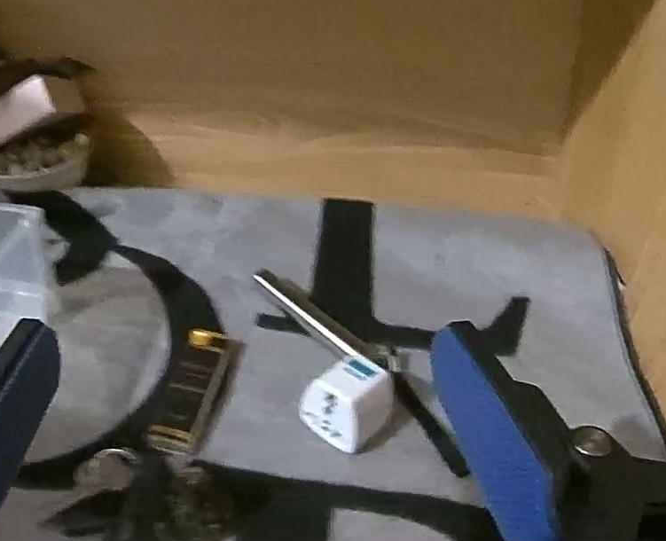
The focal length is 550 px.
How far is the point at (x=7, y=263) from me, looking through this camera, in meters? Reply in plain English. I'd estimate 0.261 m.
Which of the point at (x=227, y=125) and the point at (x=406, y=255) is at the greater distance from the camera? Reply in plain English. The point at (x=227, y=125) is farther.
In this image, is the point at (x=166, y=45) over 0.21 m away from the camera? yes
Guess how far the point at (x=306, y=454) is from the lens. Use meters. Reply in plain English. That's 0.264 m.
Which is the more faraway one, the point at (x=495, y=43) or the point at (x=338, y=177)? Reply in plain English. The point at (x=338, y=177) sits farther back.
